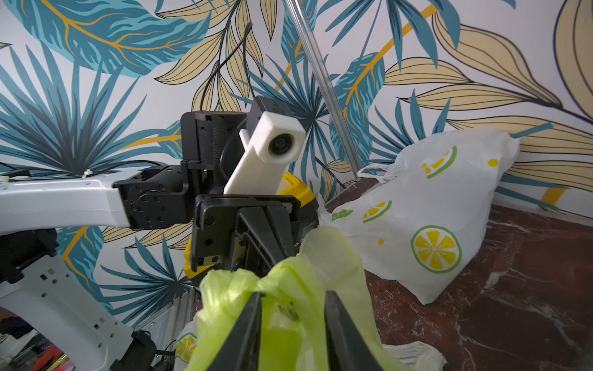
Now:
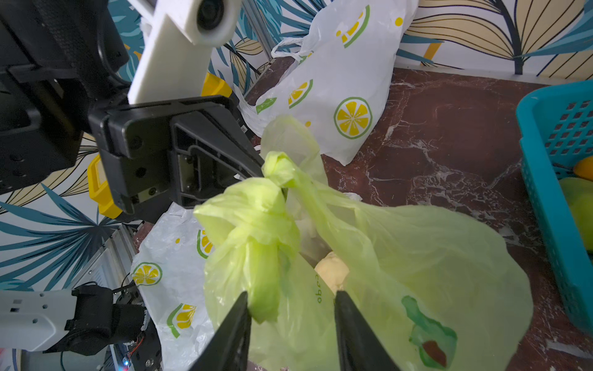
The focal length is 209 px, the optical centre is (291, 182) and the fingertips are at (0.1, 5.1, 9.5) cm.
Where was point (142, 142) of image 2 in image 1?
[214, 222]
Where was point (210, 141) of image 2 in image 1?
[257, 232]
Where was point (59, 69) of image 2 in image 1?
[209, 164]
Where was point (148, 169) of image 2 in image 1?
[214, 242]
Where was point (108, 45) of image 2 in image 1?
[234, 156]
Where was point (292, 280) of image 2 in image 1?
out of view
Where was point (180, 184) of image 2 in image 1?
[232, 260]
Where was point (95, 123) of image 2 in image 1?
[196, 202]
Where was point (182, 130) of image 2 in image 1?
[242, 218]
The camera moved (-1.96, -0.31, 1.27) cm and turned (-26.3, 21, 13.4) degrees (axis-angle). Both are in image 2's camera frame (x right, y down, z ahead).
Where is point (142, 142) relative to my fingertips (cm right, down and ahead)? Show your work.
Match in image 1: (214, 222)
Lens distortion: small, but non-square pixels can throw off triangulation
Depth by eye ≈ 12.0 cm
Right of the camera ≈ -8.6 cm
Down from the camera ≈ -2.1 cm
From the fingertips = (right, down, depth) - fingertips = (-8.6, -2.1, 12.0) - (0.1, 5.1, 9.5) = (-8.7, -7.2, 2.5) cm
Is that point where the fingertips would close? no
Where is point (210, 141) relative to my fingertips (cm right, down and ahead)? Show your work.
Match in image 1: (257, 232)
Lens distortion: small, but non-square pixels can throw off triangulation
Depth by eye ≈ 12.9 cm
Right of the camera = (x - centre x) · depth / focal length = (210 - 291) · 12.9 / 209 = -5.0 cm
Down from the camera = (y - centre y) · depth / focal length = (141 - 182) · 12.9 / 209 = -2.5 cm
From the fingertips = (right, down, depth) - fingertips = (-5.0, -2.5, 12.9) - (0.1, 5.1, 9.5) = (-5.1, -7.6, 3.4) cm
Is that point where the fingertips would close? no
